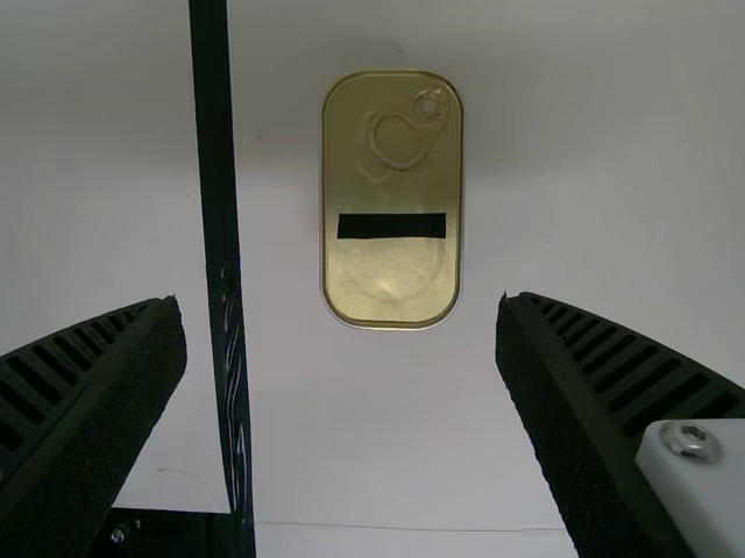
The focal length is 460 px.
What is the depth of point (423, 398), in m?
0.240
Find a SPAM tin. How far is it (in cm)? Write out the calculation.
Pixel: (392, 280)
Edge pixels: (392, 70), (392, 328)
Apparent span = 328 - 70 = 258 px
Actual span ≈ 10.0 cm
Distance = focal length * actual span / apparent span = 460 * 10.0 / 258 = 17.8 cm
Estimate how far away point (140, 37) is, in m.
0.223
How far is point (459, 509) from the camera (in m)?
0.248
